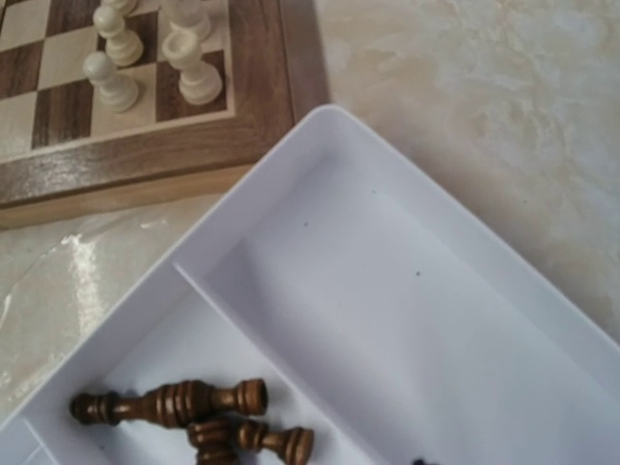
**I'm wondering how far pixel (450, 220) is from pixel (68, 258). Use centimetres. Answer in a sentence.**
The 3D distance between pixel (68, 258) and pixel (450, 220) comes to 16.3 cm.

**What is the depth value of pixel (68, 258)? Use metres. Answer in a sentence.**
Pixel (68, 258) sits 0.208 m from the camera.

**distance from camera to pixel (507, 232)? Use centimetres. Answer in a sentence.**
Measured from the camera, pixel (507, 232) is 19.2 cm away.

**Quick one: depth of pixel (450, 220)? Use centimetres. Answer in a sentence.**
Pixel (450, 220) lies at roughly 17.8 cm from the camera.

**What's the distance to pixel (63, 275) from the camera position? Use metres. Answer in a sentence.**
Pixel (63, 275) is at a depth of 0.206 m.

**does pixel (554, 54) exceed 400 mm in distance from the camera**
Nope

